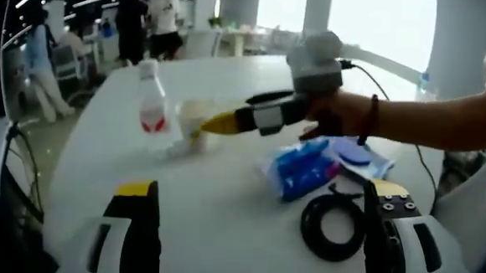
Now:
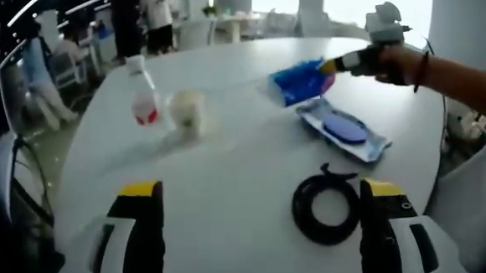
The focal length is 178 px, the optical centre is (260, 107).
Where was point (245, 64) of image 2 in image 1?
[251, 79]
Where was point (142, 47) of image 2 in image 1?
[145, 51]
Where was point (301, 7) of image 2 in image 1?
[306, 26]
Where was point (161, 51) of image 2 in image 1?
[162, 57]
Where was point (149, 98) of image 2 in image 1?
[159, 105]
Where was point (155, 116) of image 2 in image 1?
[162, 125]
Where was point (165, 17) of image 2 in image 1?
[171, 23]
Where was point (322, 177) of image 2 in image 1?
[329, 197]
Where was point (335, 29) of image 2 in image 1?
hidden
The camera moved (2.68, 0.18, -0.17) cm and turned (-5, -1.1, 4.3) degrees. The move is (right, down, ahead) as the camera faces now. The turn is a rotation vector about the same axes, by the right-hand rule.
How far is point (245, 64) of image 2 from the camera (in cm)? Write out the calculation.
Match in image 1: (251, 79)
Lens distortion: small
Corrected for the turn = (251, 79) rotated by (5, 1.1, -4.3) degrees = (252, 64)
Disparity in x = 252 - 245 = 7 px, too small to triangulate
Depth ≈ 71.1 cm
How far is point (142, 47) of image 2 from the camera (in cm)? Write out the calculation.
Match in image 1: (145, 51)
Lens distortion: too large to triangulate
Depth ≈ 193.4 cm
